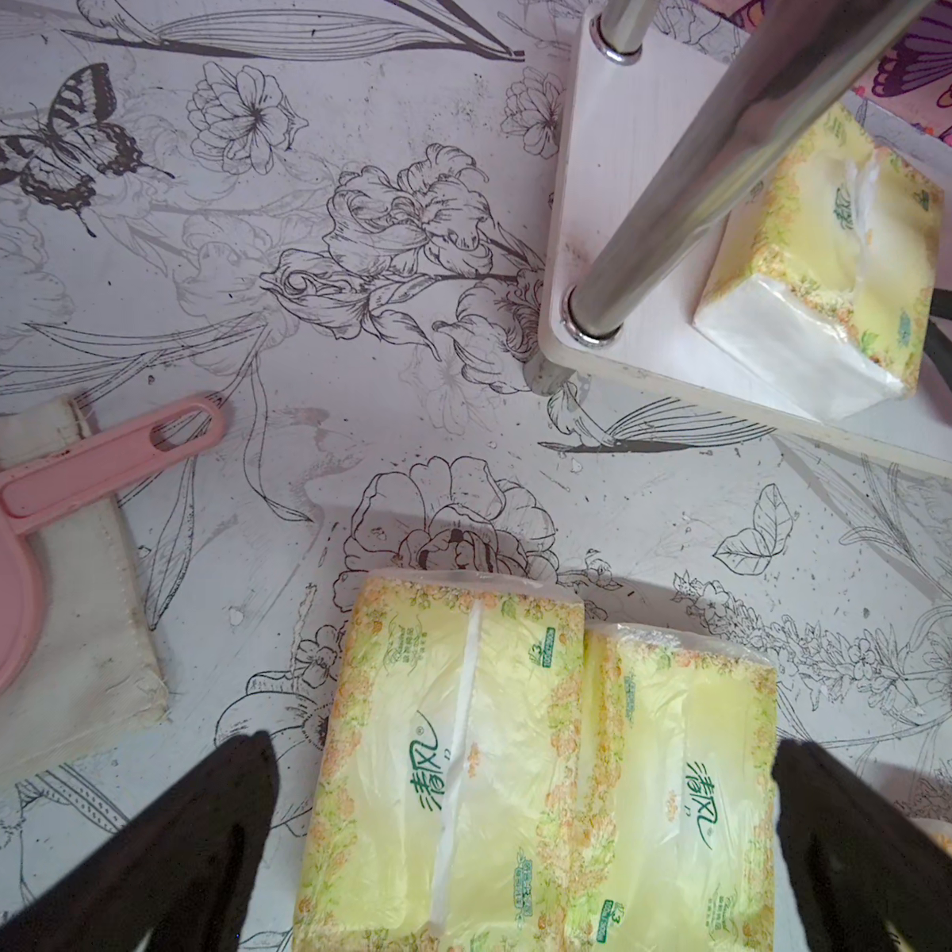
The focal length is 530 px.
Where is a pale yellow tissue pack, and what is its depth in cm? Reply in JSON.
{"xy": [823, 272], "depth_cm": 21.9}
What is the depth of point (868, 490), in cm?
35.1
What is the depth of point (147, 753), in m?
0.204
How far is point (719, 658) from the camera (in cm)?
23.9
